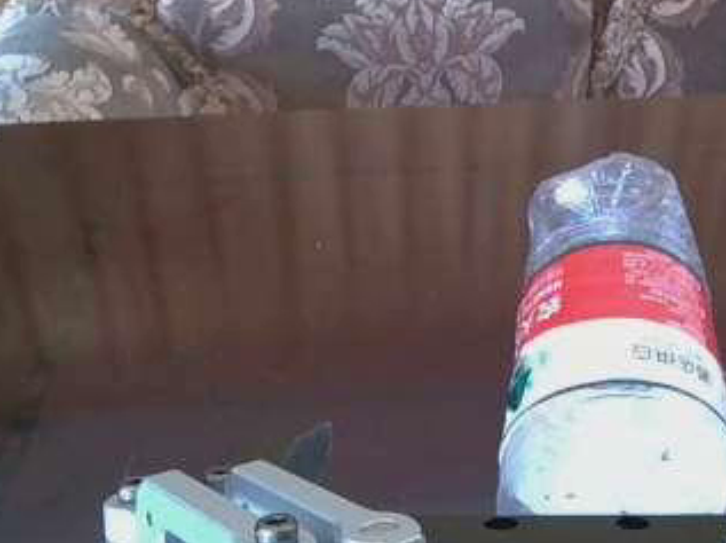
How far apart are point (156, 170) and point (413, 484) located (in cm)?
23.4

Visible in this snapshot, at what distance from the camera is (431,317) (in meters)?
0.337

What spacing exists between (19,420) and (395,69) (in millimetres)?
1136

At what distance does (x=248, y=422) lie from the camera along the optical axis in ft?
0.977

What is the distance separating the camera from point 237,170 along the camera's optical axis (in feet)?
1.446

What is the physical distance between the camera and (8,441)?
29.9 centimetres

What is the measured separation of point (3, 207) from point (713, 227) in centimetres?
31.3

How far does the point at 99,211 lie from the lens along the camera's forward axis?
41.4 centimetres

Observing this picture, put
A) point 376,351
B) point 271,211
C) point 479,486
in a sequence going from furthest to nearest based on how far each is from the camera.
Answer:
1. point 271,211
2. point 376,351
3. point 479,486

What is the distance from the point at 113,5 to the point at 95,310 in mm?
1095

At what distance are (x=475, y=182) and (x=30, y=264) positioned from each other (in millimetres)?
191

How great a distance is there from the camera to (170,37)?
133.9 centimetres

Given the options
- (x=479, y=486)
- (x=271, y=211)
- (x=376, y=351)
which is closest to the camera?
(x=479, y=486)

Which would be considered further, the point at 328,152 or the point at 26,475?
the point at 328,152

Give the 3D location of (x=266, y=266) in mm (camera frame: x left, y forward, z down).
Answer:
(37, 370, -2)

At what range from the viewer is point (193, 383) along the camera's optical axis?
315 mm

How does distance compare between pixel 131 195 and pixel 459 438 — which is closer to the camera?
pixel 459 438

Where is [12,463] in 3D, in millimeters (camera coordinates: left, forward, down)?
(103, 291, 57)

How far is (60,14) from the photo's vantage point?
50.60 inches

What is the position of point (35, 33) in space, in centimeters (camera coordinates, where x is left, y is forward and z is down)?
(42.0, 123.0, -31.1)

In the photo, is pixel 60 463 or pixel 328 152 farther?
pixel 328 152

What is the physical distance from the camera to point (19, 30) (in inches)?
48.78

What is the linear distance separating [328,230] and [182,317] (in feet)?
0.253
